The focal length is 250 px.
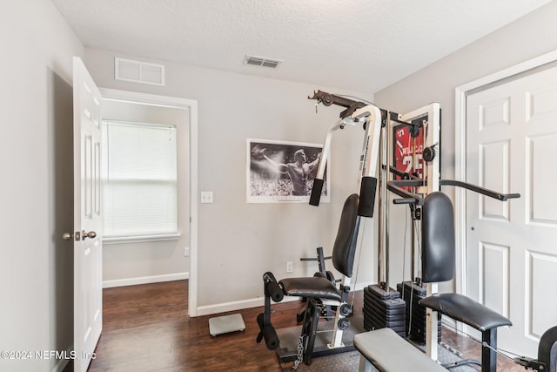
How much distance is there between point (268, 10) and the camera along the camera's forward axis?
173 centimetres

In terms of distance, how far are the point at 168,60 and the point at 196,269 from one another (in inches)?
81.2

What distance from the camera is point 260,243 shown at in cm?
279

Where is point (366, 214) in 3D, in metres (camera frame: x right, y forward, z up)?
(0.58, 1.67, -0.19)

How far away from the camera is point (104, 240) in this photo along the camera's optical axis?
3.19 metres

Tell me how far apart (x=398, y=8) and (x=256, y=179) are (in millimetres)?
1861

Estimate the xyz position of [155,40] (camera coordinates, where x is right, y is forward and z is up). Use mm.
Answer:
(-1026, 2107, 1211)

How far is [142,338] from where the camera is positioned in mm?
2129

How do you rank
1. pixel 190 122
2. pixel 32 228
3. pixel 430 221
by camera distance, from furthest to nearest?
pixel 190 122
pixel 430 221
pixel 32 228

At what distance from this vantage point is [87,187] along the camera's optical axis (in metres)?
1.78

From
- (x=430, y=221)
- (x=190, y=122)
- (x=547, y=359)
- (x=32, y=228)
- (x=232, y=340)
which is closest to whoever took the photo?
(x=547, y=359)

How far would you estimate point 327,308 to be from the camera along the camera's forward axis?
2.48m

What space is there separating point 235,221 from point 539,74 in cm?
269

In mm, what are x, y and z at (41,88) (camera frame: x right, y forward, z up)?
(-1423, 1518, 585)

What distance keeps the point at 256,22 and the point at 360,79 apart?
4.86 ft

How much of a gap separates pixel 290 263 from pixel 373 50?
2301mm

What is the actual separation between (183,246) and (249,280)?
4.52ft

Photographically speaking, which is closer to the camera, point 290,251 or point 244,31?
point 244,31

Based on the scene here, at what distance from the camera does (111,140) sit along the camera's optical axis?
3301 millimetres

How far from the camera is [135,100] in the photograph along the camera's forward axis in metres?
2.35

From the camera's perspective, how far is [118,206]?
335cm

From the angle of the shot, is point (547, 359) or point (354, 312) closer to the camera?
point (547, 359)
